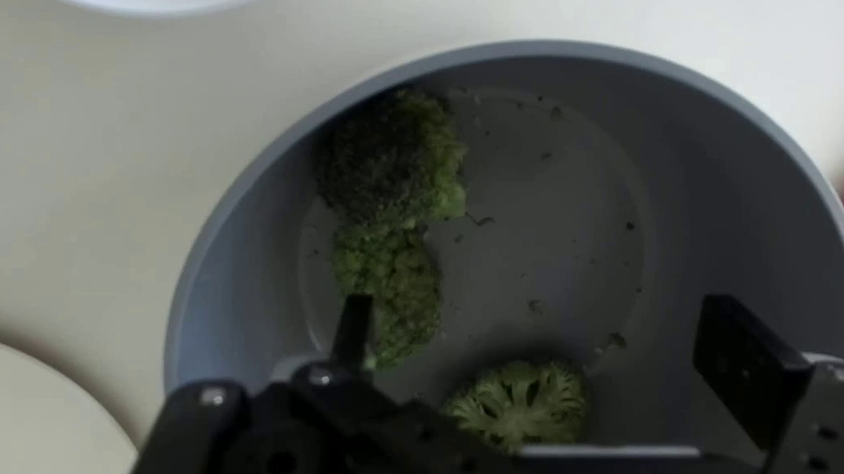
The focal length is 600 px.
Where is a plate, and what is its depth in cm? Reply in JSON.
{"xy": [29, 453], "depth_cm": 29.5}
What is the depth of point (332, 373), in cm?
11.6
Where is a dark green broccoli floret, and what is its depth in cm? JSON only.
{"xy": [389, 159], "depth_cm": 20.7}
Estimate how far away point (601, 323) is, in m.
0.285
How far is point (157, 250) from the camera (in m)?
0.276
